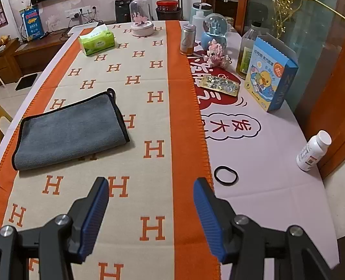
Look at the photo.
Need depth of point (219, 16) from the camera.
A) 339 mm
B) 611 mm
B
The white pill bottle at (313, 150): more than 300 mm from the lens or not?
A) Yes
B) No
A
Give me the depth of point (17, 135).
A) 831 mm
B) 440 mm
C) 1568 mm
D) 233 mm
B
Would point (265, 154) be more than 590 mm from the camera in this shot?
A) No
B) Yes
A
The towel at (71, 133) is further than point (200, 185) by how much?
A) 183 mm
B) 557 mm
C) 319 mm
C
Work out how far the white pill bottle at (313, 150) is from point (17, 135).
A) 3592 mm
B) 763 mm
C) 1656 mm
B
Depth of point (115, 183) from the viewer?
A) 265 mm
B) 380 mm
B
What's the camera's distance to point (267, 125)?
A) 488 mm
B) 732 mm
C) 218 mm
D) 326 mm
A
